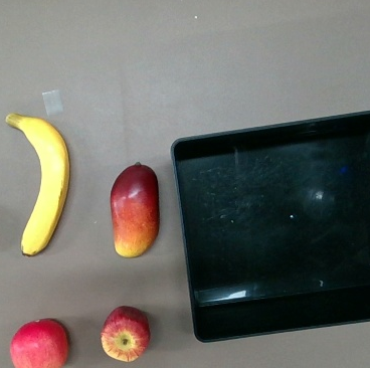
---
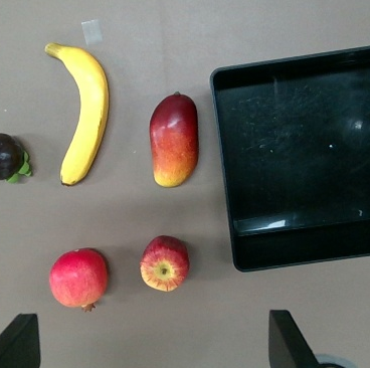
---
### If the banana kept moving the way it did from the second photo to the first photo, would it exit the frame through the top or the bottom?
The bottom.

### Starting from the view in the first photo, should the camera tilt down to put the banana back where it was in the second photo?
Yes.

